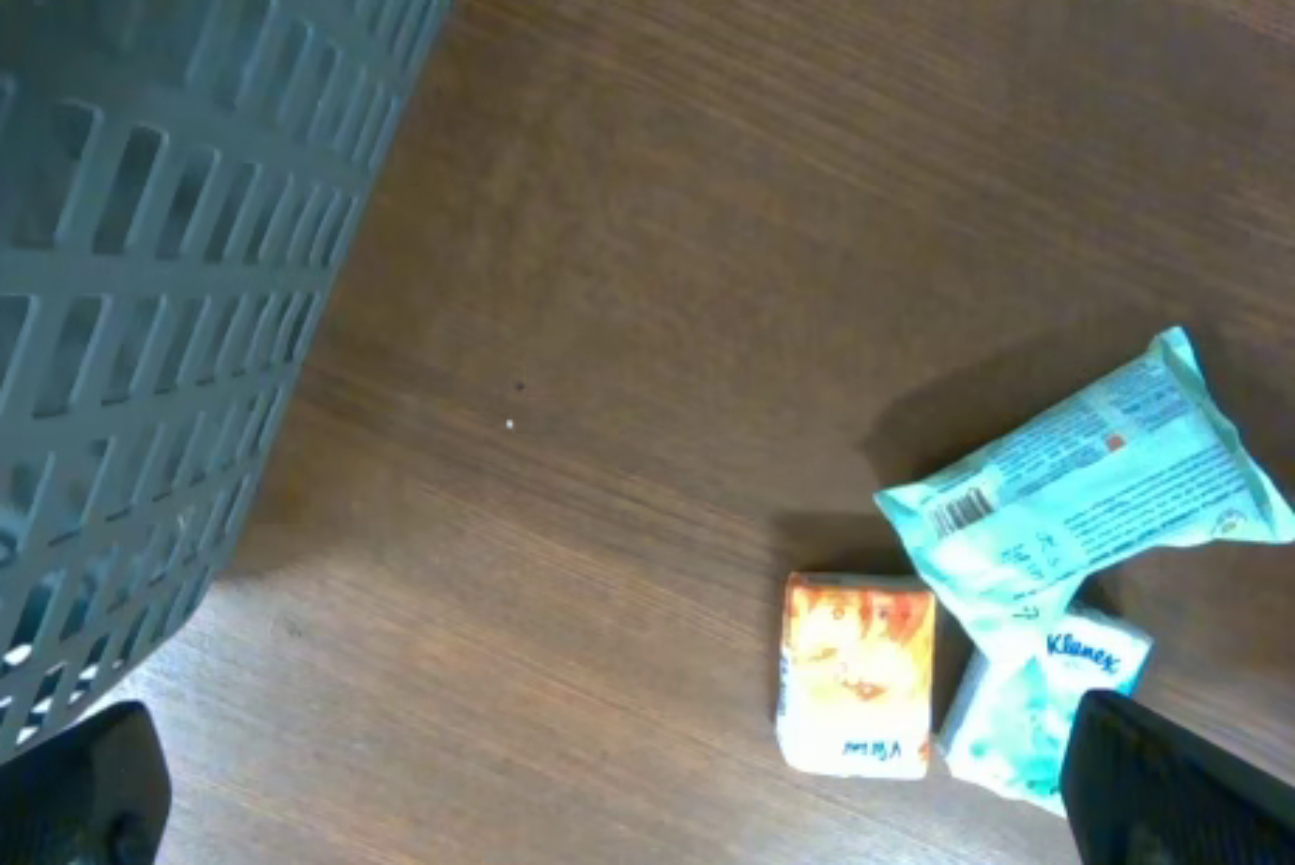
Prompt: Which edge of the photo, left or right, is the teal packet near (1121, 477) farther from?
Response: Left.

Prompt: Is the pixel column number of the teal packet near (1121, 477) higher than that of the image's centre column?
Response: Yes.

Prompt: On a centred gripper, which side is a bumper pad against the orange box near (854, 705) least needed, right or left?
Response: Left.

